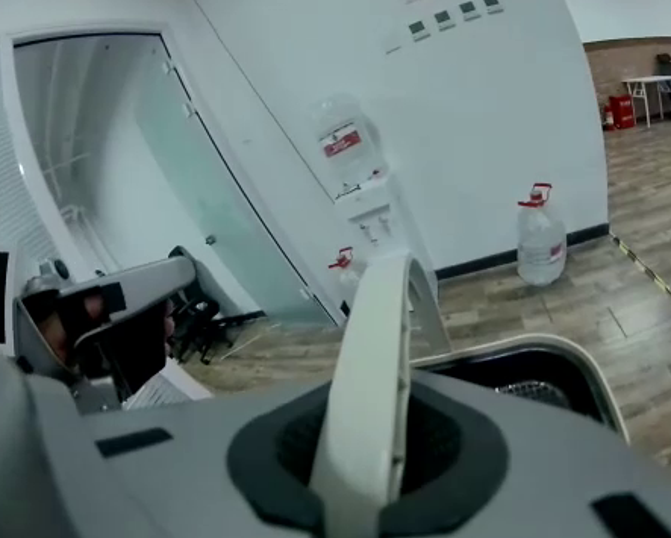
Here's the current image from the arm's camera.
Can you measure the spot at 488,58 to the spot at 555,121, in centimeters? 45.0
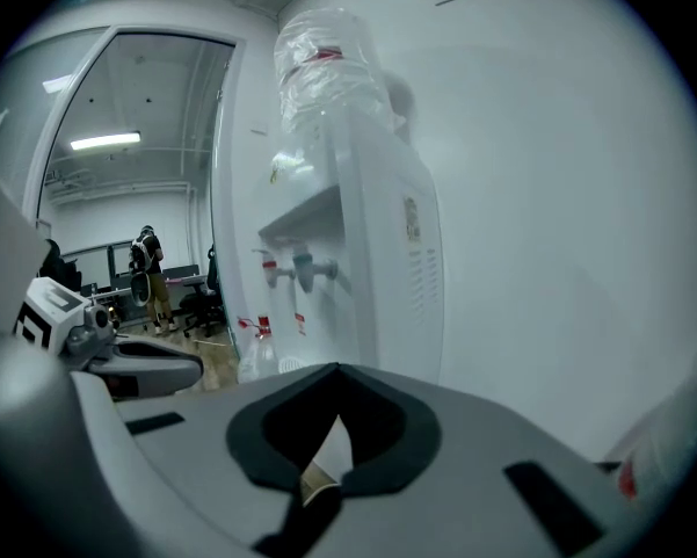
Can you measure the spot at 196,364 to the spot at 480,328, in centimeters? 45.1
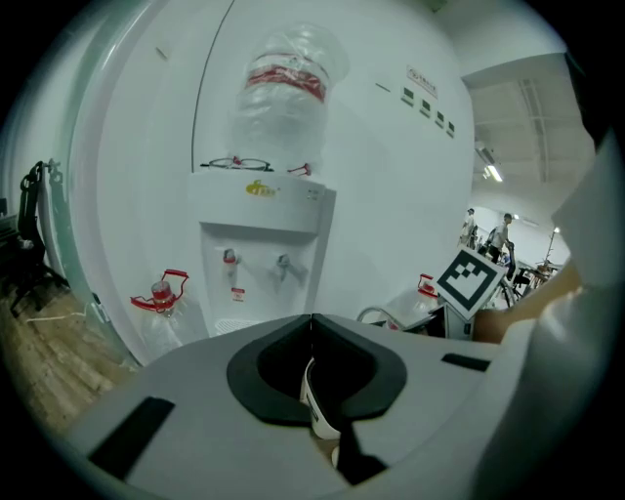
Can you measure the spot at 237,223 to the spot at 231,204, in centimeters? 3.5
